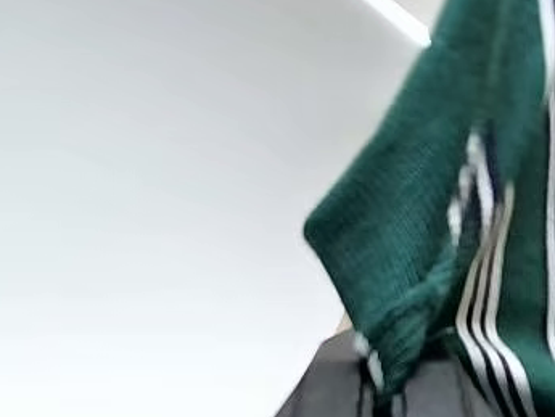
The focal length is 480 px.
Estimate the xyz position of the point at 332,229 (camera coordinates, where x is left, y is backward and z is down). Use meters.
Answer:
(-0.008, -0.070, 0.003)

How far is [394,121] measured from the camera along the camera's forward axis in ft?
0.232

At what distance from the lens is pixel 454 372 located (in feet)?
0.201

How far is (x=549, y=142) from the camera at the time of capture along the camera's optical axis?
9.6 centimetres

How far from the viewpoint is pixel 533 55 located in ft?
0.269

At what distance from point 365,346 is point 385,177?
0.025 meters

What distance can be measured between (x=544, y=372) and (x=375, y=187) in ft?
0.156

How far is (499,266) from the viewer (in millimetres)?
88

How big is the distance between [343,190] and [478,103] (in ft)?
0.081

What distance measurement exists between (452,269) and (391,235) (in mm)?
10

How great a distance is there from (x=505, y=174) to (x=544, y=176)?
0.029 metres

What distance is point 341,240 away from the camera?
0.227 ft

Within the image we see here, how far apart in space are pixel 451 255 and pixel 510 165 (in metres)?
0.020

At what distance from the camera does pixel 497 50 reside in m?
0.075

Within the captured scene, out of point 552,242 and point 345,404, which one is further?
point 552,242

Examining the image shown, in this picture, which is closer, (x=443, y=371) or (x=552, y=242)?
(x=443, y=371)

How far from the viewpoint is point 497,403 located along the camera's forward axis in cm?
7.6

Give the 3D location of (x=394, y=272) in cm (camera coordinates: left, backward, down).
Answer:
(-1.6, -6.7, 0.9)

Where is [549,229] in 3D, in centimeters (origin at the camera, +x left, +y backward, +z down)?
(-5.6, -9.3, 0.4)

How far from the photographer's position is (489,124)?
7.3 centimetres
